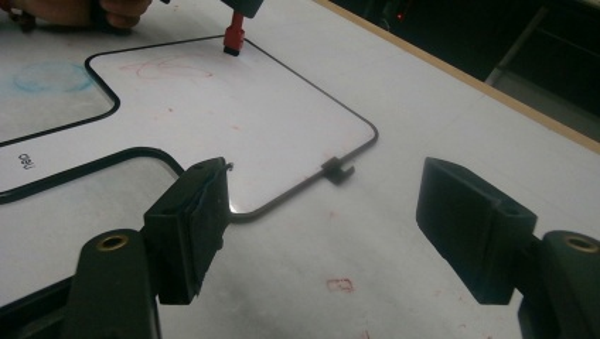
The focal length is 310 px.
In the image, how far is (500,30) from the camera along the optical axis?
139.9cm

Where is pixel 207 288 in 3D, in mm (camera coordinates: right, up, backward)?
(-43, -56, -143)

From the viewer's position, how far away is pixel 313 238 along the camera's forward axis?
0.177 m

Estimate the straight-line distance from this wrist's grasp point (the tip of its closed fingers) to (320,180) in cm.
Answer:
9.8

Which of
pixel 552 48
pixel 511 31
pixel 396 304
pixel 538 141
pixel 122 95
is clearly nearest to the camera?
pixel 396 304

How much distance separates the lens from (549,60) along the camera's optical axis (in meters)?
1.300

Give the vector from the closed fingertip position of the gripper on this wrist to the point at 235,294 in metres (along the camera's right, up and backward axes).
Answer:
(-0.039, -0.052, -0.032)

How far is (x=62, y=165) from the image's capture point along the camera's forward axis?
0.169 m

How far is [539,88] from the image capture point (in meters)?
1.356

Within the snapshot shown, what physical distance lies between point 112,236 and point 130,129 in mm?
157

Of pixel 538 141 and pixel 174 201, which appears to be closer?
pixel 174 201

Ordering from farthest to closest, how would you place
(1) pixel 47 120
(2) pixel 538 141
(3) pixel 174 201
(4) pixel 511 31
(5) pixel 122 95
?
1. (4) pixel 511 31
2. (2) pixel 538 141
3. (5) pixel 122 95
4. (1) pixel 47 120
5. (3) pixel 174 201

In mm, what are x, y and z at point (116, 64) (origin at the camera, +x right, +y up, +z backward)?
(-149, 86, -249)

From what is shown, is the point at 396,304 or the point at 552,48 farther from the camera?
the point at 552,48

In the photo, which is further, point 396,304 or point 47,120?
point 47,120

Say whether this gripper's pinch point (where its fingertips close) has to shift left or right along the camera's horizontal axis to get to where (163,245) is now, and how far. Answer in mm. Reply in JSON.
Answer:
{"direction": "left", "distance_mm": 38}

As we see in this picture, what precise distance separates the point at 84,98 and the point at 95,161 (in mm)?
72

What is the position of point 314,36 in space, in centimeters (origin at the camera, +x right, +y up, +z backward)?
(2.0, 17.3, -39.7)

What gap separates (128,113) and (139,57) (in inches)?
3.21

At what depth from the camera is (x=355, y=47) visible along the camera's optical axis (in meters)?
0.399

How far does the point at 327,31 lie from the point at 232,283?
37.0 centimetres

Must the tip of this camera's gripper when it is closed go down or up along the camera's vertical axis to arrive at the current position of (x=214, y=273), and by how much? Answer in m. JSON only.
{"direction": "down", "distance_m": 0.044}

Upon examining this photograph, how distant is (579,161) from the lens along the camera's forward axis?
315 millimetres

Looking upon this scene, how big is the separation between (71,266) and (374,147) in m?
0.210

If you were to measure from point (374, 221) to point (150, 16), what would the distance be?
320mm

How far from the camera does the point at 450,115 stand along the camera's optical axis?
1.062ft

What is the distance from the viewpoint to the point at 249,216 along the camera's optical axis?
0.174m
